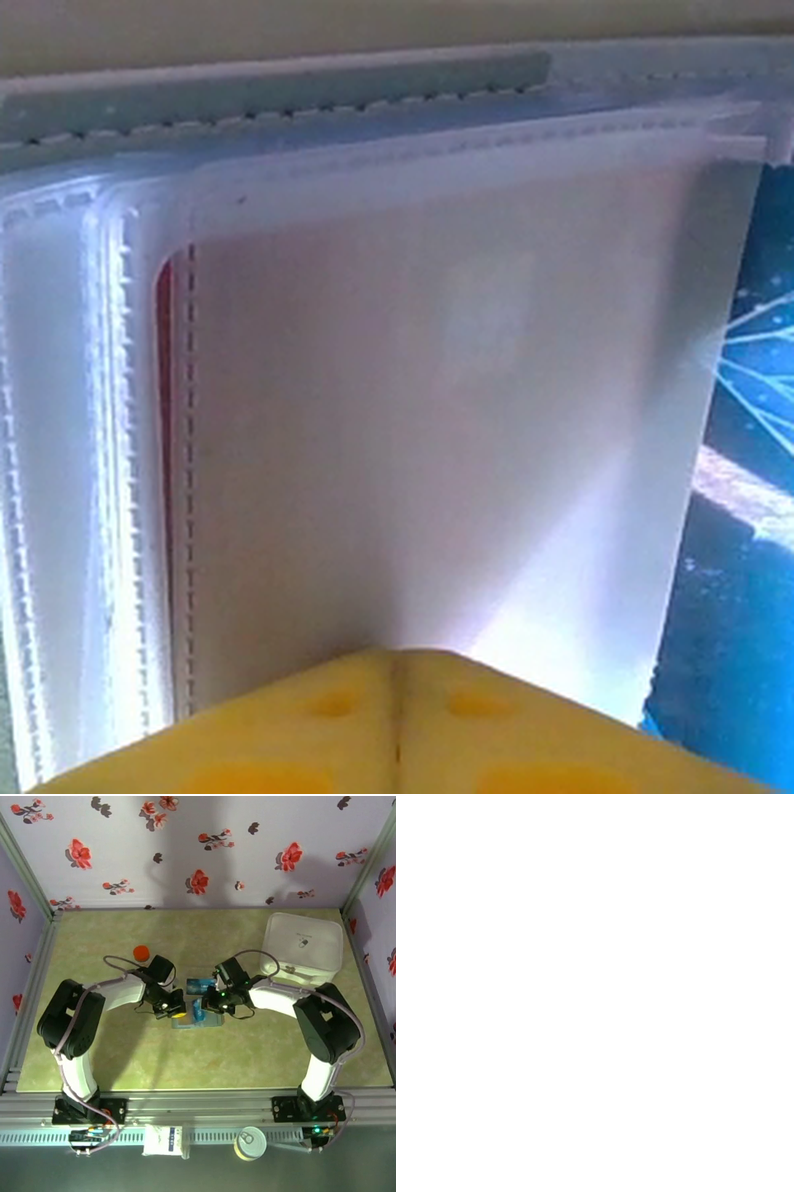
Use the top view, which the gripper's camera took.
- In terms of depth, which comes first from the camera: the spot at pixel (267, 323) or the spot at pixel (789, 635)?
(A) the spot at pixel (267, 323) (B) the spot at pixel (789, 635)
- (A)
- I'd like the distance from the camera to the spot at pixel (286, 363).
(A) 8 centimeters (B) 4 centimeters
- (A)
- Give me the range from the camera to the spot at pixel (339, 635).
(A) 16 centimeters (B) 9 centimeters
- (B)
